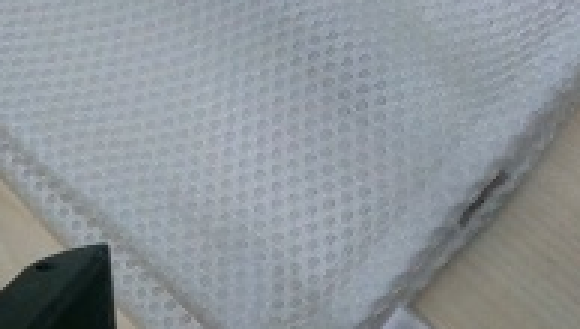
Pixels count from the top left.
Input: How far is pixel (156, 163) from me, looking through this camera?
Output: The depth is 6.6 in.
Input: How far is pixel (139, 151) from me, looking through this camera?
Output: The depth is 6.7 in.
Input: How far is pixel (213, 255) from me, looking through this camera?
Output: The depth is 6.2 in.
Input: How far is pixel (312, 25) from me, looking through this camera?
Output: The depth is 6.9 in.
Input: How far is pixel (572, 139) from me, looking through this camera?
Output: The depth is 6.1 in.
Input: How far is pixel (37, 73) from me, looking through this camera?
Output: The depth is 7.2 in.
